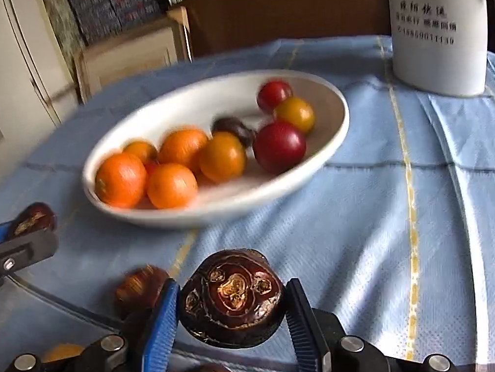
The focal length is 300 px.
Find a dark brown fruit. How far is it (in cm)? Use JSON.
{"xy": [230, 304], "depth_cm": 10.3}
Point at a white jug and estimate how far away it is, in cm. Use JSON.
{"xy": [429, 33], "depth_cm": 25.0}
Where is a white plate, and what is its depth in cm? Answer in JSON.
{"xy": [195, 104], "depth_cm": 36.6}
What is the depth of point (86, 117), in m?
0.521
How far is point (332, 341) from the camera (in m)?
0.077
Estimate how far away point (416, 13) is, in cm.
24.7
